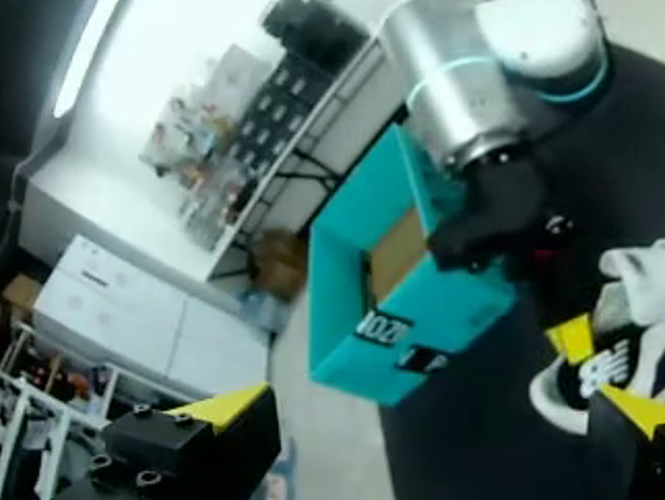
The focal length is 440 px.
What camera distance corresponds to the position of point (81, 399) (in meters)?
2.472

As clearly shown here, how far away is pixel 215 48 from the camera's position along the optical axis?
9.618 ft

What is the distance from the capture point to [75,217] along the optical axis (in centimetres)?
309.5

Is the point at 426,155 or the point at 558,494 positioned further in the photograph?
the point at 426,155

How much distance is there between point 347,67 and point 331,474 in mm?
2377

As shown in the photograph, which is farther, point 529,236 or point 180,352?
point 180,352

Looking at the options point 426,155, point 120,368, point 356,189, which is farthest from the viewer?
point 120,368

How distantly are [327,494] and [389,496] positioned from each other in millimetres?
513

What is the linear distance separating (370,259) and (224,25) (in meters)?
2.637

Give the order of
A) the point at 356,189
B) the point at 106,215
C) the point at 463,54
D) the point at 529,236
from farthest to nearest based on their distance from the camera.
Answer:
the point at 106,215 → the point at 356,189 → the point at 463,54 → the point at 529,236

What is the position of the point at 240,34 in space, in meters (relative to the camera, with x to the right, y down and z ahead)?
(-0.740, -1.528, 2.863)

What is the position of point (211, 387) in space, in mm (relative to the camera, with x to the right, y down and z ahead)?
(-896, 965, 2941)

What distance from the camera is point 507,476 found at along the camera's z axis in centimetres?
43.0

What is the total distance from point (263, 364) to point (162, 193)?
1.717 metres

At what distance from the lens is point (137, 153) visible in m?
3.463

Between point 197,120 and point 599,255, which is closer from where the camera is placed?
point 599,255

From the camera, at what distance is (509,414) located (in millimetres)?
471

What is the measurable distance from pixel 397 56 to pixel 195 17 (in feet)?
9.932

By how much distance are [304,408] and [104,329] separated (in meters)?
1.470

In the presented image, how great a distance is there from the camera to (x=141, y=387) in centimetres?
279.2

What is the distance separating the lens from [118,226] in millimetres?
3278

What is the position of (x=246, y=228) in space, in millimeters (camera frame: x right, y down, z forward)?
(-764, -183, 3814)

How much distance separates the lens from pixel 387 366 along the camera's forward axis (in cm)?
60.6
